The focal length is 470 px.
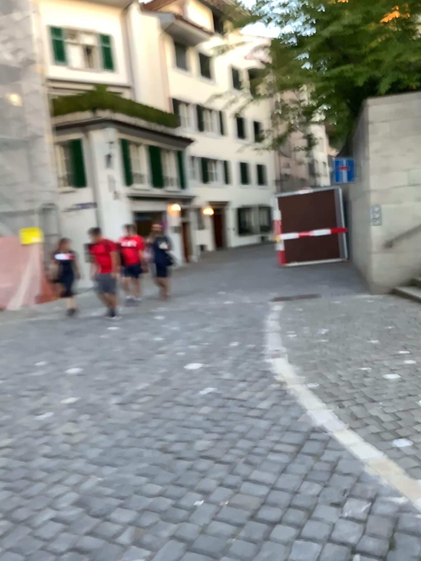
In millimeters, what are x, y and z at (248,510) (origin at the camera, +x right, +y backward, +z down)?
(187, -2295, 1154)

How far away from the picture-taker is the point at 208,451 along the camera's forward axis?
2.95 meters

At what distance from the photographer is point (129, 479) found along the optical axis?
8.81ft

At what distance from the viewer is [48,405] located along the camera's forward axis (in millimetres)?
4039

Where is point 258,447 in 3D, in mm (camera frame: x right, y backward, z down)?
(311, -2973, 1093)

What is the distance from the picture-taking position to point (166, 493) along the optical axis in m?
2.51

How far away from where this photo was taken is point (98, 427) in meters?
3.49

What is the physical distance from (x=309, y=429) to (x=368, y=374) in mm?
1140

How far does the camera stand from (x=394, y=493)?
2.38 metres

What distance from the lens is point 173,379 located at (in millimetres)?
4570

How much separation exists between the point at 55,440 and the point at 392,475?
222 cm

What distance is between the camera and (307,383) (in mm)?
4090

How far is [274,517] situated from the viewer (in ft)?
7.31

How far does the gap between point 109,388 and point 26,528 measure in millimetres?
2120

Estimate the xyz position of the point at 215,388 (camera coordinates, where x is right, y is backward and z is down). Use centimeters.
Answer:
(5, -420, 102)
